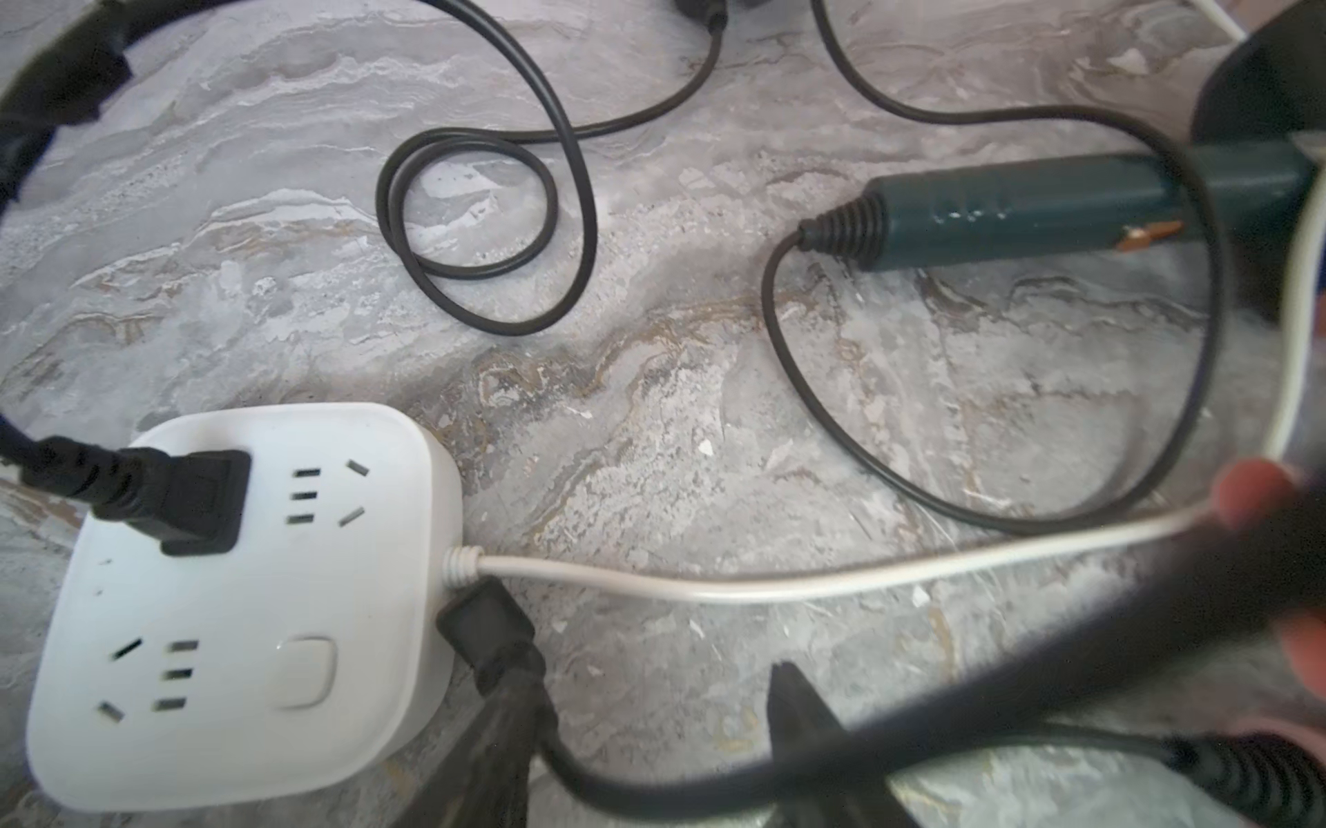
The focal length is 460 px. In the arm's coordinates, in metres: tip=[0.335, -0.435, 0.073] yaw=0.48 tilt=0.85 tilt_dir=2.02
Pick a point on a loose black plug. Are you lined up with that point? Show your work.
Loose black plug: at (487, 630)
Spot straight below the gripper: (646, 664)
Offset right in the picture ≈ -0.042 m
Offset up in the picture ≈ 0.010 m
Picture right, in the arm's axes = (cos(yaw), sin(yaw)) = (cos(0.48), sin(0.48)) = (0.887, 0.462)
Picture up, in the arm's axes = (-sin(yaw), cos(yaw)) = (-0.462, 0.887)
Move = offset right × picture right + offset up × picture up = -0.042 × (0.887, 0.462) + 0.010 × (-0.462, 0.887) = (-0.042, -0.011) m
Target = tip + move = (0.335, -0.435) + (-0.042, -0.011) = (0.293, -0.446) m
Distance to move = √((-0.042)² + (-0.011)²) = 0.043 m
Lined up (within 0.02 m)? 0.043 ≥ 0.02, so no
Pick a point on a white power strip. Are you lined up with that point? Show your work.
White power strip: at (237, 610)
Spot straight below the gripper: (646, 664)
Offset right in the picture ≈ -0.107 m
Offset up in the picture ≈ 0.014 m
Picture right, in the arm's axes = (cos(yaw), sin(yaw)) = (cos(0.48), sin(0.48)) = (0.887, 0.462)
Picture up, in the arm's axes = (-sin(yaw), cos(yaw)) = (-0.462, 0.887)
Move = offset right × picture right + offset up × picture up = -0.107 × (0.887, 0.462) + 0.014 × (-0.462, 0.887) = (-0.101, -0.037) m
Target = tip + move = (0.335, -0.435) + (-0.101, -0.037) = (0.234, -0.472) m
Distance to move = √((-0.101)² + (-0.037)²) = 0.108 m
Lined up (within 0.02 m)? 0.108 ≥ 0.02, so no
